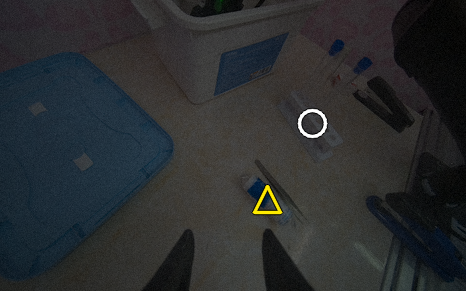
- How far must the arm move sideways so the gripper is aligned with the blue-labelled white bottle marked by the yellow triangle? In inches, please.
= right 2.6
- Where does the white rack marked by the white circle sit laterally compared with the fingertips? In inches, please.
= right 7.0
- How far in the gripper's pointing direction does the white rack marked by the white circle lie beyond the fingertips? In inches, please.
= 9.8
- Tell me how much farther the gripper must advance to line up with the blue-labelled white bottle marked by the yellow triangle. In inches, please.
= 5.3
